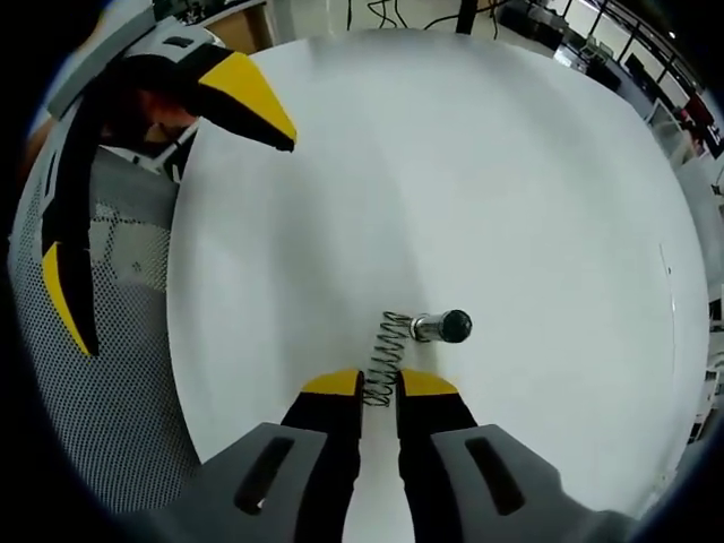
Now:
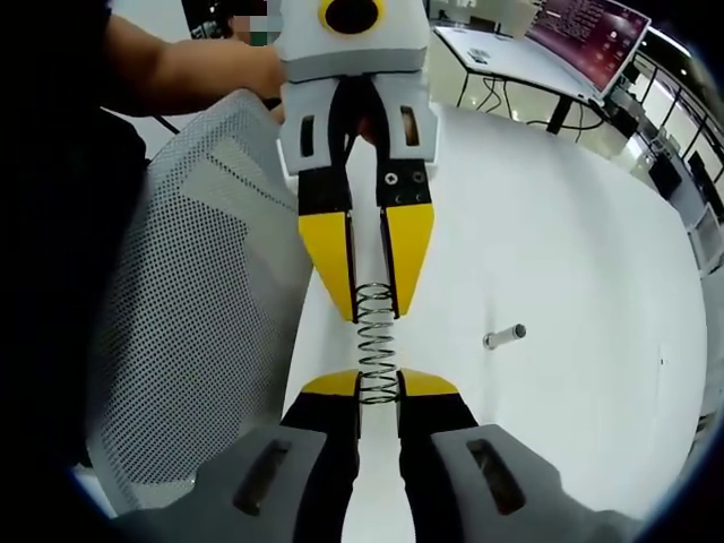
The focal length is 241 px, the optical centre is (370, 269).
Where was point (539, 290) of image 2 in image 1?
[488, 216]
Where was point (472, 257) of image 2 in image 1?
[356, 197]
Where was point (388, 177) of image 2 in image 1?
moved
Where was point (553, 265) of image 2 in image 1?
[501, 173]
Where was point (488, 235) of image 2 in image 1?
[379, 157]
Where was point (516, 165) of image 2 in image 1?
[412, 66]
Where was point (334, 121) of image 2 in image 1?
moved
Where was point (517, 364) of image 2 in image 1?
[482, 352]
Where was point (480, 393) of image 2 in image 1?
hidden
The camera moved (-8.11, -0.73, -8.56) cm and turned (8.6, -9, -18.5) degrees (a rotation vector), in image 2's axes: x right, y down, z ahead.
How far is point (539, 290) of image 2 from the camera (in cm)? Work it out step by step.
Match in image 1: (488, 216)
Lens distortion: too large to triangulate
Estimated depth ≈ 21.6 cm
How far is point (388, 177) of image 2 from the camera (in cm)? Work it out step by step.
Match in image 1: it moved, so can't triangulate
Estimated depth ≈ 10.1 cm
